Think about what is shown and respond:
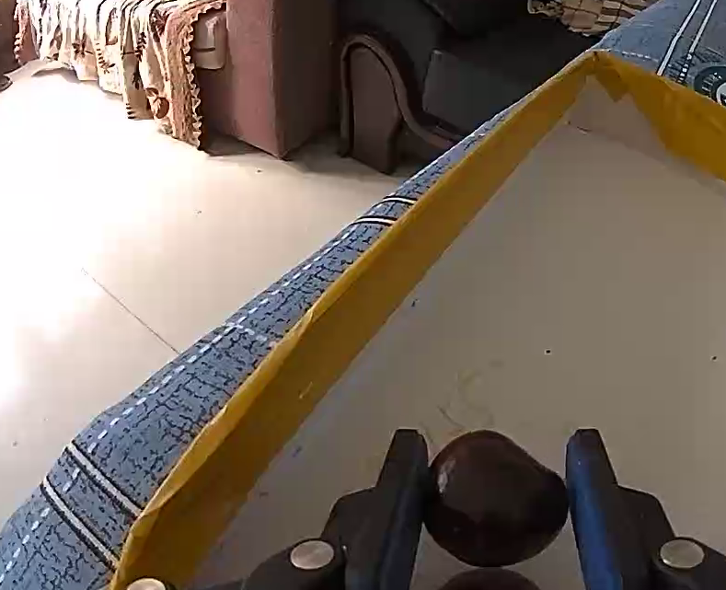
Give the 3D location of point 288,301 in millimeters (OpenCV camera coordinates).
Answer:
(-26, 2, 194)

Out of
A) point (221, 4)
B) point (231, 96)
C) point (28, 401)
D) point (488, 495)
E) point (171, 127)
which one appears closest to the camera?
point (488, 495)

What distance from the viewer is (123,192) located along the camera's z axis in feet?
4.737

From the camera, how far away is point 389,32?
46.30 inches

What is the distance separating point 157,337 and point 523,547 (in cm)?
114.0

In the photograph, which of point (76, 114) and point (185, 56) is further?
point (76, 114)

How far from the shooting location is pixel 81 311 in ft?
3.917

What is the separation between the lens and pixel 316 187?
55.63 inches

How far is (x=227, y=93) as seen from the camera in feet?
4.589

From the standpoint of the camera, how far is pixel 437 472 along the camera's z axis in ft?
0.362

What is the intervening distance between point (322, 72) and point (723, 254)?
4.187 feet

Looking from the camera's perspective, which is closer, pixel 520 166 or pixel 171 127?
pixel 520 166

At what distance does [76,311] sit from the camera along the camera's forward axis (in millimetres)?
1195

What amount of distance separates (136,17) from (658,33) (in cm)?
149.9

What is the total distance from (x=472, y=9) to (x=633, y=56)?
928 mm

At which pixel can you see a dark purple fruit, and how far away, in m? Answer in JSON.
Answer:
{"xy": [497, 499], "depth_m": 0.101}

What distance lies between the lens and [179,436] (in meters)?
0.158

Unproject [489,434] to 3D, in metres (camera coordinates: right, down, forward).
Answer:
(0.025, 0.029, 0.111)
